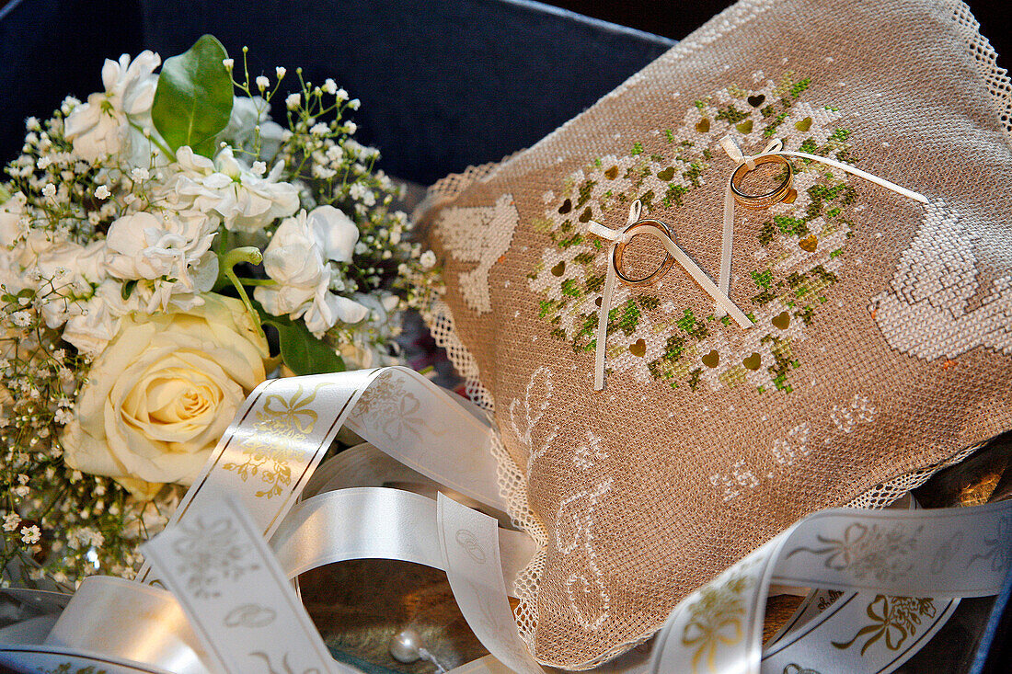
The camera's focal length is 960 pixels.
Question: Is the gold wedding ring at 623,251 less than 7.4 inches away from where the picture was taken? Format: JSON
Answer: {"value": false}

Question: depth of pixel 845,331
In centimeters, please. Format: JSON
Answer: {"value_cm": 26.8}

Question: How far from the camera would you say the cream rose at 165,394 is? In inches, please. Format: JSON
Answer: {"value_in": 11.5}

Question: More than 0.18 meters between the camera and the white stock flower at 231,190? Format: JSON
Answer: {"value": true}

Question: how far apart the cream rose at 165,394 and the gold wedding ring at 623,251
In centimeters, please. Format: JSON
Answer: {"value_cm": 14.7}

